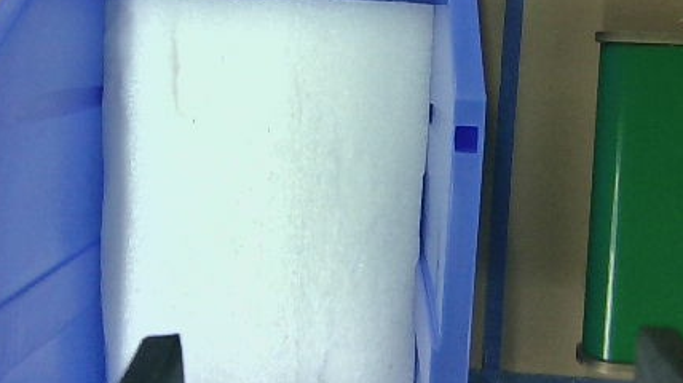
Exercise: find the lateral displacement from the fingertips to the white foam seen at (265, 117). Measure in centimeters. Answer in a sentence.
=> The horizontal offset in the image from the tool tip to the white foam seen at (265, 117) is 6 cm left.
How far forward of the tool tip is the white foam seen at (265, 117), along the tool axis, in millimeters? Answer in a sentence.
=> The gripper's remaining advance to be level with the white foam seen at (265, 117) is 228 mm.
